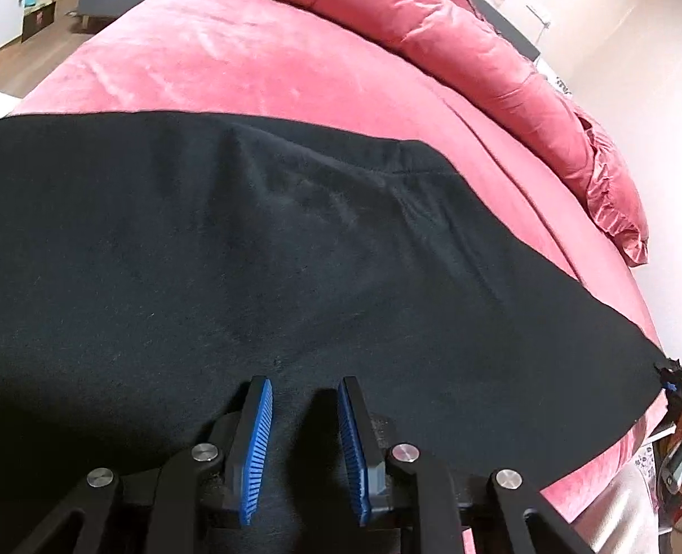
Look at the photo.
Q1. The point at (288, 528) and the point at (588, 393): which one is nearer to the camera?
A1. The point at (288, 528)

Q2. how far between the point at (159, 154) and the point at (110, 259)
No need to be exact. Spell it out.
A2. Sixty-one millimetres

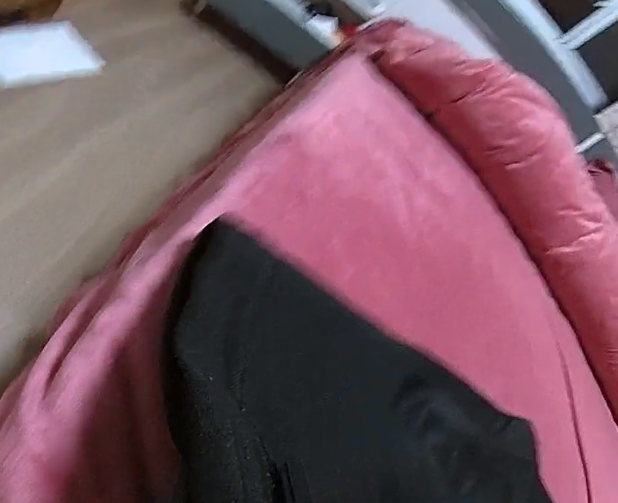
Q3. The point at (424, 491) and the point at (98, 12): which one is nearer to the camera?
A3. The point at (424, 491)

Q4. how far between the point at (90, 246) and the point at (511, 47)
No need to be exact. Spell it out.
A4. One thousand seven hundred forty-nine millimetres

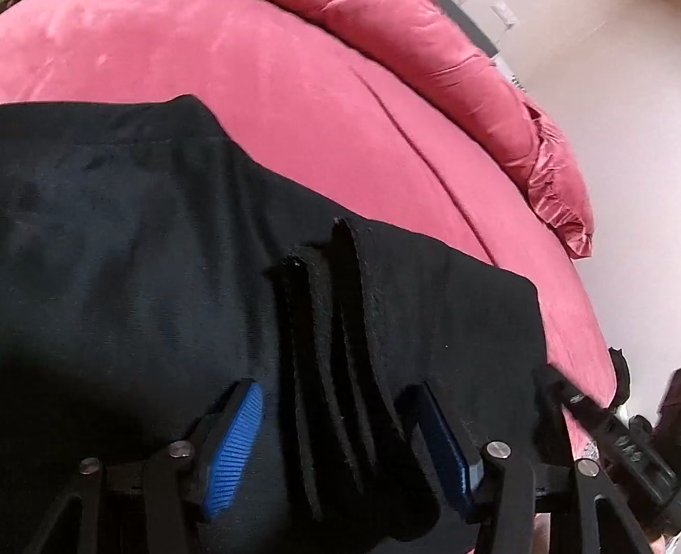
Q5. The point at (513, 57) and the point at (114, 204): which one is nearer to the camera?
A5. The point at (114, 204)

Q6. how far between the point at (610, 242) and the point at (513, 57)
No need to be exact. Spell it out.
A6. One thousand four hundred ninety millimetres

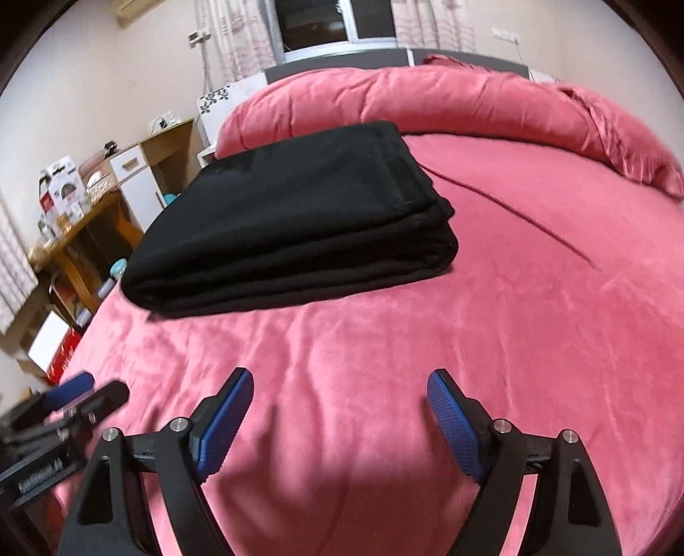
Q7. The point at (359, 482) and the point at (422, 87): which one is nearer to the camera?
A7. The point at (359, 482)

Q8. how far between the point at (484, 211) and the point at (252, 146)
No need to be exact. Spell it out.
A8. Six hundred thirteen millimetres

